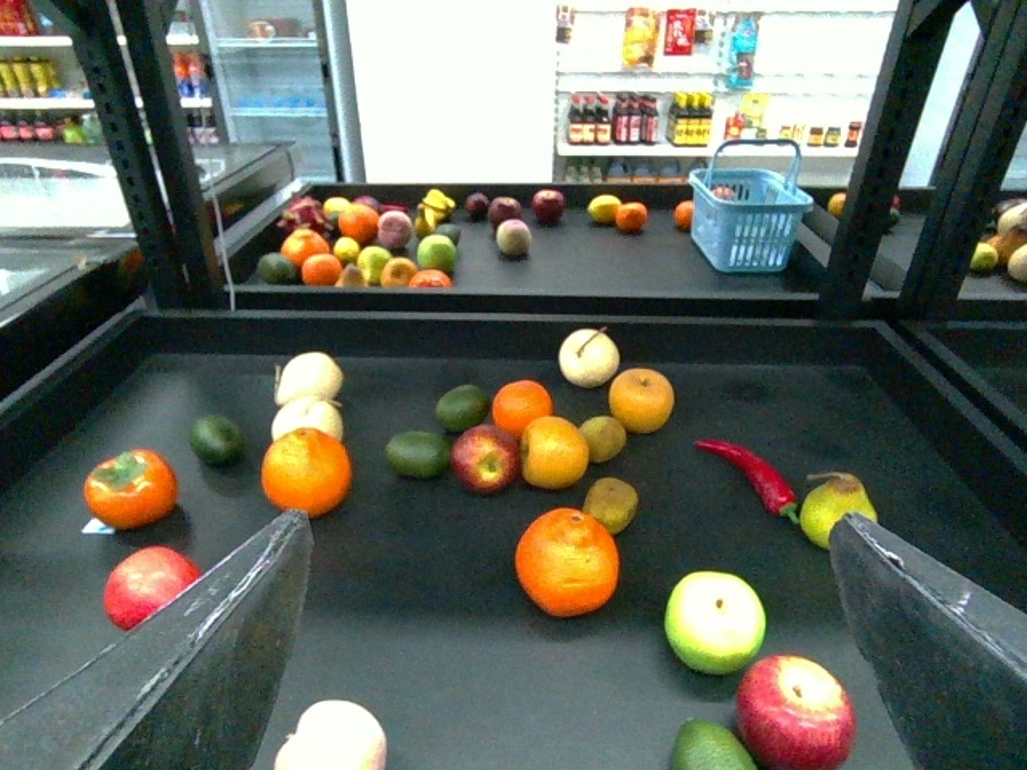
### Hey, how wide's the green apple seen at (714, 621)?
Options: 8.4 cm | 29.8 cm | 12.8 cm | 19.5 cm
8.4 cm

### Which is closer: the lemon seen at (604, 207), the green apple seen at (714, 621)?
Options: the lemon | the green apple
the green apple

